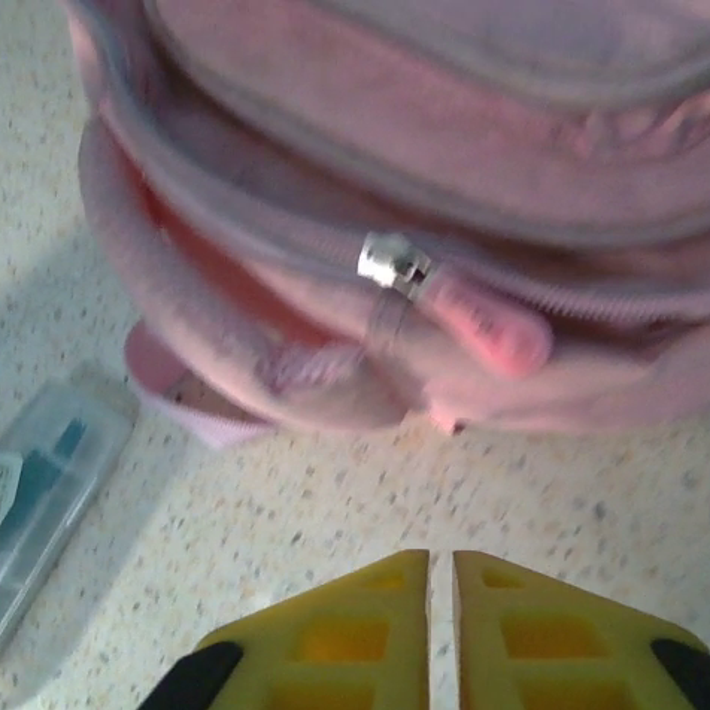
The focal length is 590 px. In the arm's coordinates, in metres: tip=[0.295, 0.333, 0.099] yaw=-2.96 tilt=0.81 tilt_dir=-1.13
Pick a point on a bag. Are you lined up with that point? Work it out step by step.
Bag: pixel (512, 215)
Where the gripper would land if lowered vertically: (517, 570)
Gap right in the picture: about 0.011 m
Gap up in the picture: about 0.083 m
Picture right, in the arm's axes = (cos(yaw), sin(yaw)) = (cos(-2.96), sin(-2.96)) = (-0.984, -0.181)
Picture up, in the arm's axes = (-sin(yaw), cos(yaw)) = (0.181, -0.984)
Move = gap right * picture right + gap up * picture up = 0.011 * (-0.984, -0.181) + 0.083 * (0.181, -0.984) = (0.004, -0.084) m
Target = tip + move = (0.295, 0.333) + (0.004, -0.084) = (0.299, 0.249) m
Length of the move = sqrt(0.004^2 + (-0.084)^2) = 0.084 m
Lined up (within 0.02 m)? 0.084 >= 0.02, so no
